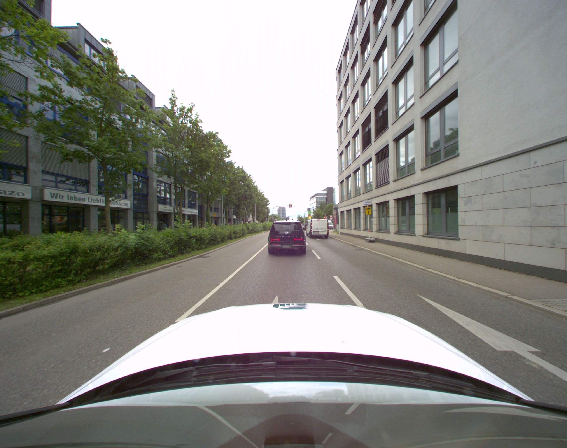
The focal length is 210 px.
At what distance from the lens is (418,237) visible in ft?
34.1

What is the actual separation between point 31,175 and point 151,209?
11.3 metres

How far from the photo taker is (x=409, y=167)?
510 inches

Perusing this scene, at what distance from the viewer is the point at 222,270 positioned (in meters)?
7.30

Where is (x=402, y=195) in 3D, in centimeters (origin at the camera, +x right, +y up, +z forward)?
(639, 148, 1178)

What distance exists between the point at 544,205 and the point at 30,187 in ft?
73.9

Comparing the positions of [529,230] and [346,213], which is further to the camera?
[346,213]

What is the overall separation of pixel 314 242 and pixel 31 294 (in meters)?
14.3

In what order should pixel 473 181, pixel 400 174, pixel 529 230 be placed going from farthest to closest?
pixel 400 174
pixel 473 181
pixel 529 230

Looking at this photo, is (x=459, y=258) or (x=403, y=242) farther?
(x=403, y=242)

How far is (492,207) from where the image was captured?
6608 millimetres

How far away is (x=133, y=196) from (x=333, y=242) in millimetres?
20306

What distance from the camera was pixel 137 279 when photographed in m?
6.43

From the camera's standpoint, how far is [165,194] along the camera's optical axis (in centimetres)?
2785

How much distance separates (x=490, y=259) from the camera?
668 centimetres

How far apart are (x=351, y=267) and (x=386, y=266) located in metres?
1.22

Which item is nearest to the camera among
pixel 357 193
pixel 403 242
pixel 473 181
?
pixel 473 181

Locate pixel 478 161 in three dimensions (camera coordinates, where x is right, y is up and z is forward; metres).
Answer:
(6.37, 2.00, 7.06)

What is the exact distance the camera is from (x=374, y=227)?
15.8 meters

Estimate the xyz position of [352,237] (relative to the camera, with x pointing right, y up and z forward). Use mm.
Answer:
(6063, -1381, 19690)

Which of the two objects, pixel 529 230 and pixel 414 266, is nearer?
pixel 529 230

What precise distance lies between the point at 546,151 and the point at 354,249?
863cm

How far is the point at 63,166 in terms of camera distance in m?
14.4
